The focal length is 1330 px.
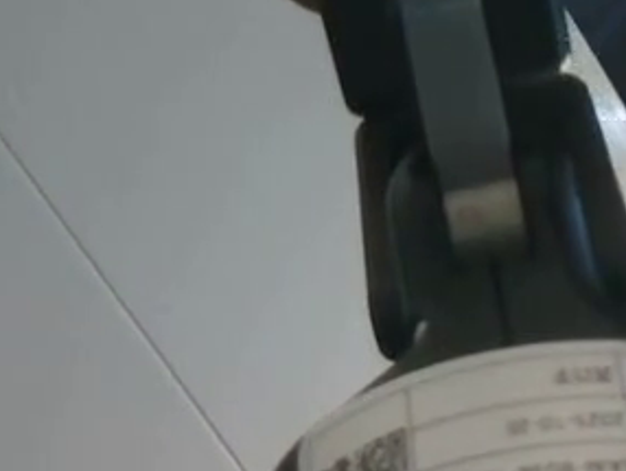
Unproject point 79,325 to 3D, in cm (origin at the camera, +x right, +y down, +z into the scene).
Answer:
(-14.6, 5.6, 83.1)

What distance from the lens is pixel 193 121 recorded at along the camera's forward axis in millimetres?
824

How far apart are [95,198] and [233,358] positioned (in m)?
0.14

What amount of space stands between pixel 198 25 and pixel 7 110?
0.13 meters

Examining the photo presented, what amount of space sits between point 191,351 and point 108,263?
8.4cm

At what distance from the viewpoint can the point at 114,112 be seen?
80.6 cm

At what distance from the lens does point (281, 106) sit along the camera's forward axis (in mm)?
834

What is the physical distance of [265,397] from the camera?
894mm

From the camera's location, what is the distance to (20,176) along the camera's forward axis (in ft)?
2.59

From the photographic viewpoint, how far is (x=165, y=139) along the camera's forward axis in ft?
2.70

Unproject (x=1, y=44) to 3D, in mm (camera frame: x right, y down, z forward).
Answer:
(-184, -112, 772)

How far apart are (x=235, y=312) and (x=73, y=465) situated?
14.2cm

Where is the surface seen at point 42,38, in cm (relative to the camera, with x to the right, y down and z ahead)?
(-16.0, -11.7, 77.9)

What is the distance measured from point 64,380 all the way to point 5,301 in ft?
0.22

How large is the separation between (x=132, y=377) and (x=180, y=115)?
0.17 m

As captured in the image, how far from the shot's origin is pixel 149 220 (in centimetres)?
83.3

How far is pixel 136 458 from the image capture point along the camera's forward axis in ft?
2.85

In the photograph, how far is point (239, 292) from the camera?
867 millimetres
